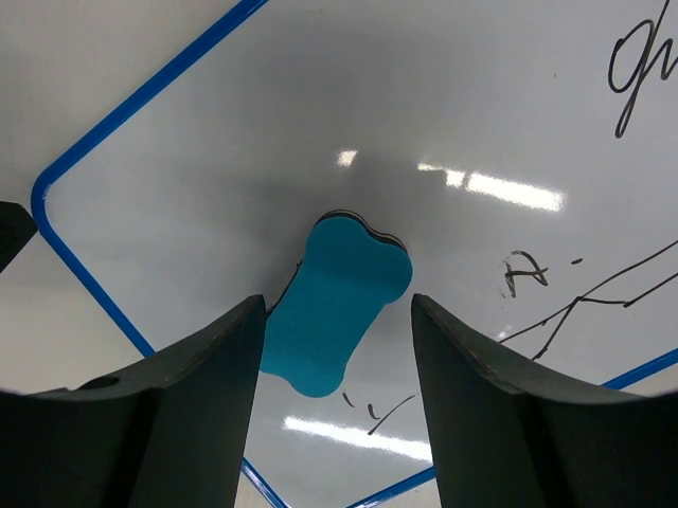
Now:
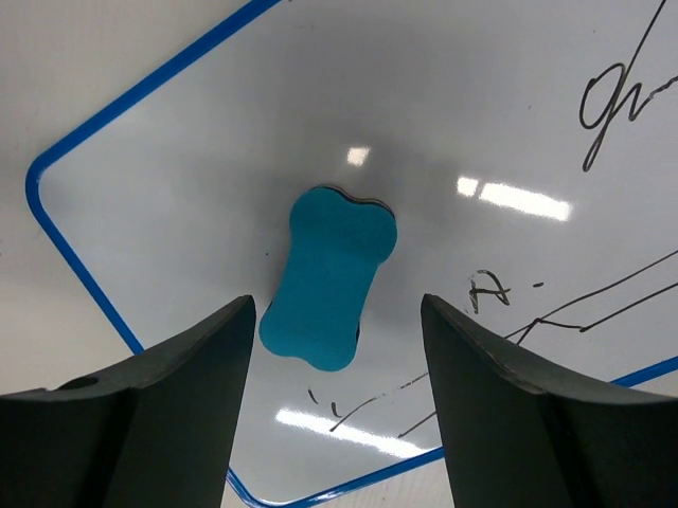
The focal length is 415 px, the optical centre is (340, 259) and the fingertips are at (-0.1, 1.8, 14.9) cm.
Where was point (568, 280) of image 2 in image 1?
[608, 254]
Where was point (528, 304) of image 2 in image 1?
[567, 282]
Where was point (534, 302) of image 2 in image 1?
[573, 280]
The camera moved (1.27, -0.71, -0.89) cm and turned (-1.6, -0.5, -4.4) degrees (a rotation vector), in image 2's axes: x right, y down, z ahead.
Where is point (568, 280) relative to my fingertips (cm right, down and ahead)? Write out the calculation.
In image 1: (608, 254)
Lens distortion: small
With the camera's turn undone = (608, 254) rotated by (1.6, 0.5, 4.4) degrees = (613, 263)
Disparity in x = 613 - 568 = 45 px
Pixels from centre = 613 - 340 = 273 px
Depth = (focal length * move right - pixels from centre * move ahead) / disparity = (415 * 1.27 - 273 * (-0.89)) / 45 = (527.05 - (-242.97)) / 45 = 770.02 / 45 = 17.1 cm
Right of the camera = (x - centre x) * depth / focal length = (568 - 340) * 17.1 / 415 = 9.4 cm
Down from the camera = (y - centre y) * depth / focal length = (280 - 259) * 17.1 / 415 = 0.9 cm
From the fingertips = (right, down, depth) - fingertips = (9.4, 0.9, 17.1) - (-0.1, 1.8, 14.9) = (9.5, -0.9, 2.2) cm
Between the fingers? no
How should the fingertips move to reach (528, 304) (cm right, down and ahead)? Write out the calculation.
In image 1: (567, 282)
Lens distortion: small
With the camera's turn undone = (567, 282) rotated by (1.6, 0.5, 4.4) degrees = (569, 288)
Disparity in x = 569 - 528 = 41 px
Pixels from centre = 569 - 340 = 229 px
Depth = (focal length * move right - pixels from centre * move ahead) / disparity = (415 * 1.27 - 229 * (-0.89)) / 41 = (527.05 - (-203.81)) / 41 = 730.86 / 41 = 17.8 cm
Right of the camera = (x - centre x) * depth / focal length = (528 - 340) * 17.8 / 415 = 8.1 cm
Down from the camera = (y - centre y) * depth / focal length = (304 - 259) * 17.8 / 415 = 1.9 cm
From the fingertips = (right, down, depth) - fingertips = (8.1, 1.9, 17.8) - (-0.1, 1.8, 14.9) = (8.2, 0.1, 2.9) cm
Between the fingers? no
